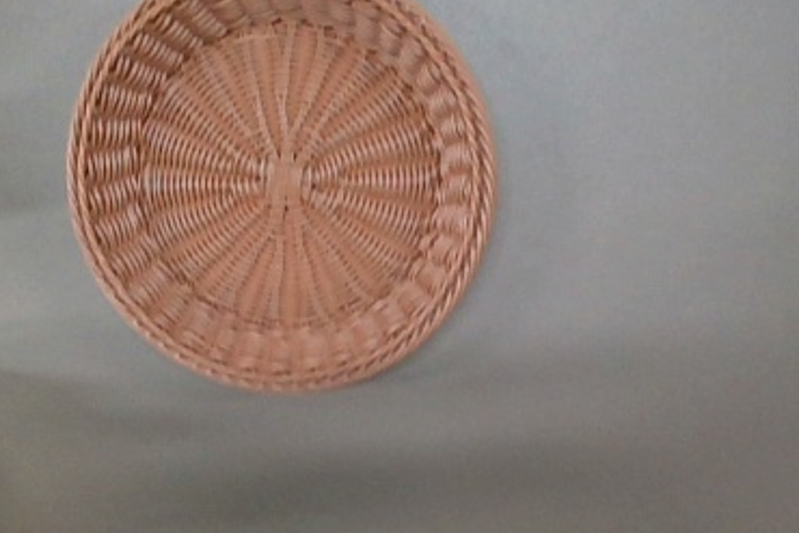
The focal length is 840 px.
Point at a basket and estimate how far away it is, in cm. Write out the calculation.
Pixel: (281, 162)
Edges: (70, 171), (493, 171)
Size in pixels = 493 − 70 = 423 px
Real size ≈ 29.1 cm
Depth = focal length × real size / size in pixels = 840 × 29.1 / 423 = 57.8 cm
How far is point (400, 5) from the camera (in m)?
0.541
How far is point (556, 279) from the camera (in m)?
0.633
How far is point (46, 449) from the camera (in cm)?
67.6
